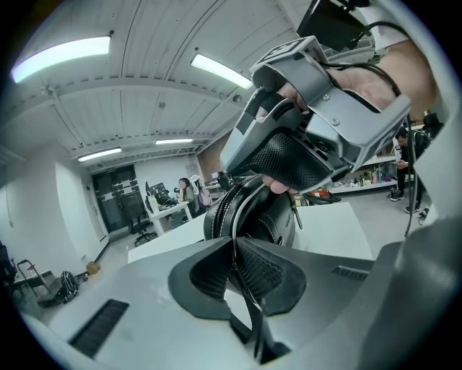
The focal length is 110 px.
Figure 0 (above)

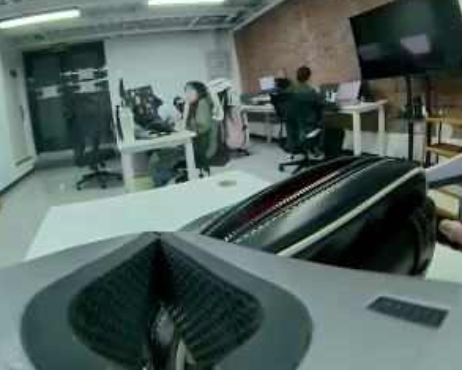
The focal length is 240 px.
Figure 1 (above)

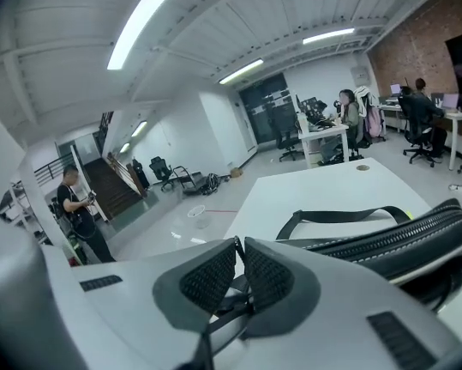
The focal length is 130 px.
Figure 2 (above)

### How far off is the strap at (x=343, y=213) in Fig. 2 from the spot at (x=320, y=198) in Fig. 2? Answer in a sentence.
The 3D distance between the spot at (x=320, y=198) in Fig. 2 and the strap at (x=343, y=213) in Fig. 2 comes to 11 cm.

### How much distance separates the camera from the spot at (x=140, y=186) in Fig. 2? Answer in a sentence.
Looking through the camera, the spot at (x=140, y=186) in Fig. 2 is about 337 cm away.

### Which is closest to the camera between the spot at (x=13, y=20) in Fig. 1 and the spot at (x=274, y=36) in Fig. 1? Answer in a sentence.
Looking at the spot at (x=13, y=20) in Fig. 1 and the spot at (x=274, y=36) in Fig. 1, the camera sits closer to the spot at (x=13, y=20) in Fig. 1.

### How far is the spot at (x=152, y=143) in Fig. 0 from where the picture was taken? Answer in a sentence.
The depth of the spot at (x=152, y=143) in Fig. 0 is 282 cm.

